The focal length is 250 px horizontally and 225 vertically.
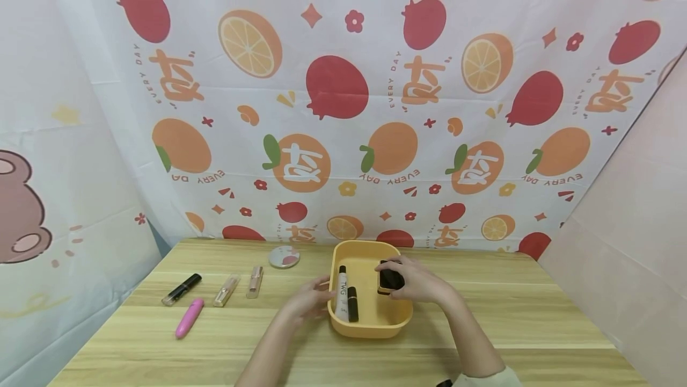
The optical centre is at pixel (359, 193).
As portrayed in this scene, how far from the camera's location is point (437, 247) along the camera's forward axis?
761 millimetres

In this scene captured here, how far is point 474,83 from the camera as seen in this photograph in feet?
1.57

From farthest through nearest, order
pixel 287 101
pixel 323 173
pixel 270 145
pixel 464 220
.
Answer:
1. pixel 464 220
2. pixel 323 173
3. pixel 270 145
4. pixel 287 101

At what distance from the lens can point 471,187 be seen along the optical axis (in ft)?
2.11

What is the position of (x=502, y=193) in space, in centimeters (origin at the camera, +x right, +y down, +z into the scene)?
(37.6, 0.1, 66.6)

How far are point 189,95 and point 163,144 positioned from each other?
0.453 feet

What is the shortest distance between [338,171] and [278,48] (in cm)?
27.4

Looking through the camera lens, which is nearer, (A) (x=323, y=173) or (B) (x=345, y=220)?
(A) (x=323, y=173)

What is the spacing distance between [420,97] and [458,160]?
0.628 feet

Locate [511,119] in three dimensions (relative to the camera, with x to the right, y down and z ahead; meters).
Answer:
(0.328, -0.175, 0.545)

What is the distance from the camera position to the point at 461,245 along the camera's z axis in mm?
759

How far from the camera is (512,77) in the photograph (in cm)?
48.7

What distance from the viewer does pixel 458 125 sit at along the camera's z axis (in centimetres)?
52.8

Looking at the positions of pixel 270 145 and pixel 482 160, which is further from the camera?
pixel 482 160

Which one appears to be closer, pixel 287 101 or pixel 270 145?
pixel 287 101

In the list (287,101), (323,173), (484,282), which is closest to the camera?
(287,101)

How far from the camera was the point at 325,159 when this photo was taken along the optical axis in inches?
21.52

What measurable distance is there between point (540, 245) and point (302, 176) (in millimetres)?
712

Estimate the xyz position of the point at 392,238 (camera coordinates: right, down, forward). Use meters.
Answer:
(0.092, 0.145, 0.720)

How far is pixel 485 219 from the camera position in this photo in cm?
71.6

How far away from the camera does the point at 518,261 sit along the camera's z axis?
73.9cm

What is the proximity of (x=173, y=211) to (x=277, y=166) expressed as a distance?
1.011ft

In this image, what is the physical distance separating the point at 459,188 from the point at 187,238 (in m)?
0.72
